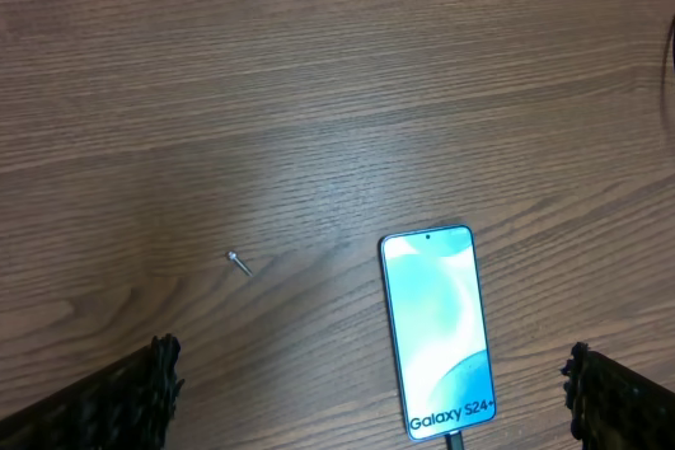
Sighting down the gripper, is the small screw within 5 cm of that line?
no
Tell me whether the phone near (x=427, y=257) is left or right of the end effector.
right
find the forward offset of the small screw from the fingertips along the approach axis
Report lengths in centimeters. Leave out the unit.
17.8
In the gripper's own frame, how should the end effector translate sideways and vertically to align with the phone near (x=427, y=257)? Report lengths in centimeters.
right by 3.9; down by 9.1
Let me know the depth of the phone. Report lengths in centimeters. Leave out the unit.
31.5
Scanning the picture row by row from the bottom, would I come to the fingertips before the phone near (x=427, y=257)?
yes
